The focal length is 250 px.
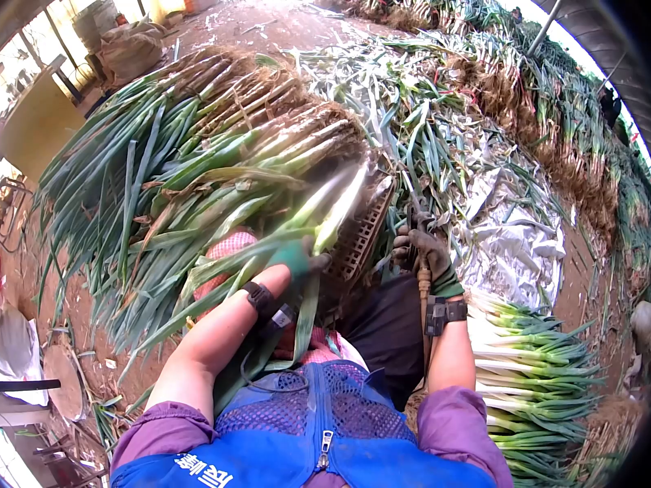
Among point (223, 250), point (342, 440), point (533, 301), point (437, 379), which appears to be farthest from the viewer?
point (533, 301)

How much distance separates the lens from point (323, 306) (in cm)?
82.8

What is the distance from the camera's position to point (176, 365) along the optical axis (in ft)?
0.841

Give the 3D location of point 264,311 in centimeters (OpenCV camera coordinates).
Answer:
(-9.7, 10.8, 38.2)

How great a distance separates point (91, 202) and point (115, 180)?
0.114 metres

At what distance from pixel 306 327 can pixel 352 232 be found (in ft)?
1.128

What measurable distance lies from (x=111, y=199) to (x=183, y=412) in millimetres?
589

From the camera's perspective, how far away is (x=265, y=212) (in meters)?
0.598

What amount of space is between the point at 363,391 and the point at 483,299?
2.874 ft

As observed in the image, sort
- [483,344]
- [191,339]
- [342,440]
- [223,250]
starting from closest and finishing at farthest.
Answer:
[342,440] → [191,339] → [223,250] → [483,344]

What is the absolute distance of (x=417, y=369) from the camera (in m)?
0.445

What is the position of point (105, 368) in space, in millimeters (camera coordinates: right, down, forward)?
(-984, 566, 688)

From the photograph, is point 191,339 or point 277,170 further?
point 277,170

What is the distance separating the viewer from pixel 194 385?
0.239 metres

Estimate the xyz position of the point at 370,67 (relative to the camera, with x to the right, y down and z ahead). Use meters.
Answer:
(0.277, -0.995, 1.142)

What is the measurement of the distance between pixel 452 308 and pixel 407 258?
0.435 feet

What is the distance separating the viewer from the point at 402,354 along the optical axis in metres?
0.442

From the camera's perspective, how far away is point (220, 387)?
0.332m

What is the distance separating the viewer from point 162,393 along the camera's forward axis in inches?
8.24

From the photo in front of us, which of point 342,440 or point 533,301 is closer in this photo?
point 342,440

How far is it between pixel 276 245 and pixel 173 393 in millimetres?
320

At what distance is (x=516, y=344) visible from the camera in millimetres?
655
